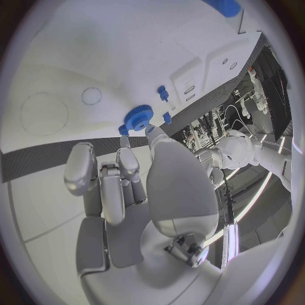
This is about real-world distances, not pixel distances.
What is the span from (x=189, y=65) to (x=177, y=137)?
184.4 centimetres

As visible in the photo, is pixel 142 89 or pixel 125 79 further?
pixel 142 89

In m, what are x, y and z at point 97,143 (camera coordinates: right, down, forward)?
(-0.128, -0.017, 0.187)

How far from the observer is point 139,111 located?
140 millimetres

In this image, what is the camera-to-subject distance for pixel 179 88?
136mm

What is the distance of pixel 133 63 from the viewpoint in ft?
0.214

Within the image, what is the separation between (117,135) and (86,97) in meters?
0.128

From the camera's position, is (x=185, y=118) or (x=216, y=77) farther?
(x=185, y=118)

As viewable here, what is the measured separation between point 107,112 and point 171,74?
0.102 meters

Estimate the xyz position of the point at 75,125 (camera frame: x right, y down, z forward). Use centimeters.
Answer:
(-10.5, -3.0, 9.5)

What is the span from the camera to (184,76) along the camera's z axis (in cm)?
10.9

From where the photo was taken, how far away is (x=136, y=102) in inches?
4.96

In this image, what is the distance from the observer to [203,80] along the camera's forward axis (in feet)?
0.437

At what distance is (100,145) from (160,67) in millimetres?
199

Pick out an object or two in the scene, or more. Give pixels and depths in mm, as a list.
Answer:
- blue gear [136,117]: 147 mm

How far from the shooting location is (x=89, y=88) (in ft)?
0.210

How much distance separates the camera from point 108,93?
0.085 meters

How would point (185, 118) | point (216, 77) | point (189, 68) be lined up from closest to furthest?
point (189, 68) < point (216, 77) < point (185, 118)
